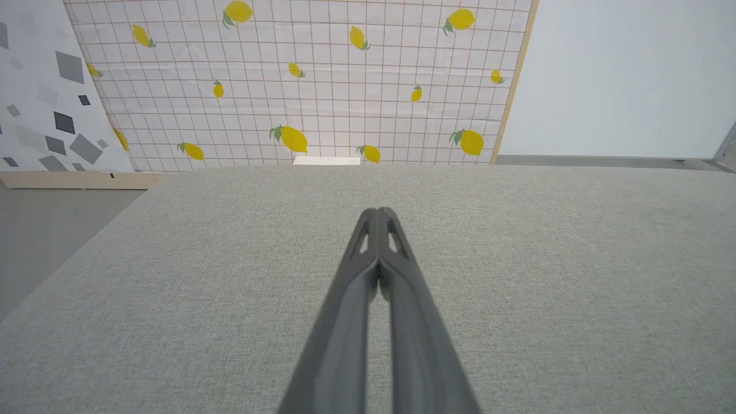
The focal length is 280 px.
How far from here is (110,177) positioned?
1.005m

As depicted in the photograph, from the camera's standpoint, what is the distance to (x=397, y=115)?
0.896m

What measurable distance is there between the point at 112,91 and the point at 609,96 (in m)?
1.738

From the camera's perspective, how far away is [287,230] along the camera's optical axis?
29.2 cm

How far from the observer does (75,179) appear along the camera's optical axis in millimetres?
1007

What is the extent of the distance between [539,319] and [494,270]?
0.051 metres

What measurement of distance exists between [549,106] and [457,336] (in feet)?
3.858

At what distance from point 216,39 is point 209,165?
41.1 cm

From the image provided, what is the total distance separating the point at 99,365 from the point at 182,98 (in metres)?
0.877

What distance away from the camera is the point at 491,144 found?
37.66 inches

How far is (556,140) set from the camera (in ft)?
3.770

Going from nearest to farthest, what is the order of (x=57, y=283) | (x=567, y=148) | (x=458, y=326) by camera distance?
(x=458, y=326)
(x=57, y=283)
(x=567, y=148)

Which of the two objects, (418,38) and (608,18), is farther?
(608,18)

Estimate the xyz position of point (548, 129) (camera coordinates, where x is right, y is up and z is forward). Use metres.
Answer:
(0.738, 0.276, 1.123)

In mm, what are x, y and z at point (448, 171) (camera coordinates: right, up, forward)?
(124, 40, 427)

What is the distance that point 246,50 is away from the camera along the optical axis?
78.2cm

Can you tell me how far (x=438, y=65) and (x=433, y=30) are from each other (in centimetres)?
9.3

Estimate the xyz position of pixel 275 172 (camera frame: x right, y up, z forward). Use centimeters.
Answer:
(-13.8, 3.7, 42.1)

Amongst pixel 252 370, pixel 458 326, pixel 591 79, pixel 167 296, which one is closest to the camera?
pixel 252 370

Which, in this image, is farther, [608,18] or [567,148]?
[567,148]

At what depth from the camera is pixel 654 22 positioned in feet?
2.983

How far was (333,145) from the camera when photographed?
948 millimetres

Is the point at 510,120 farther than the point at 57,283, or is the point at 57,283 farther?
the point at 510,120
